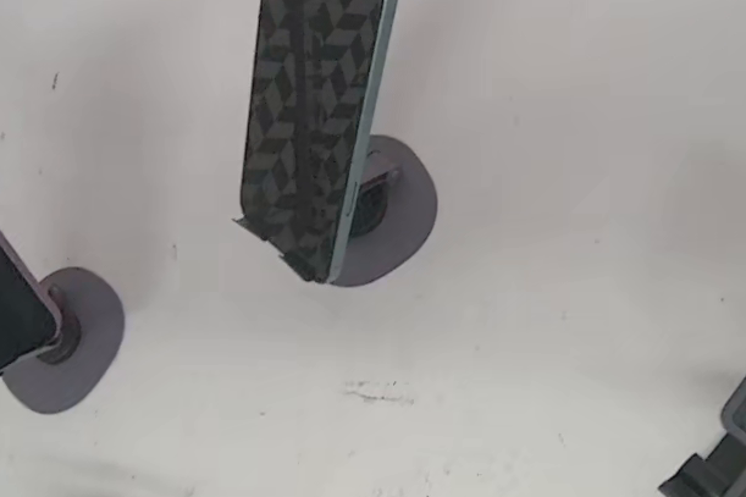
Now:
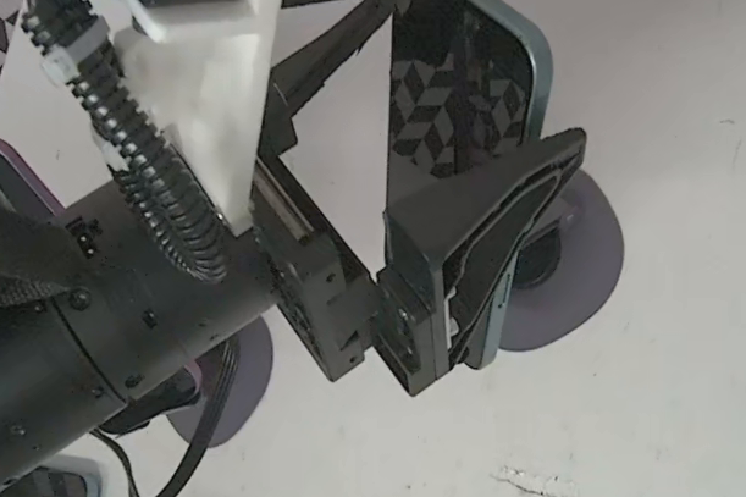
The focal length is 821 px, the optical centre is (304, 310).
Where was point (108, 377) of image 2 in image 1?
moved
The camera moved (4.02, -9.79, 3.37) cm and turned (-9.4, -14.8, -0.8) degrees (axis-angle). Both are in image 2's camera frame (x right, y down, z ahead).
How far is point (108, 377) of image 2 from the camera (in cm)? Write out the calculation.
Match in image 1: it moved, so can't triangulate
Depth: about 23.0 cm
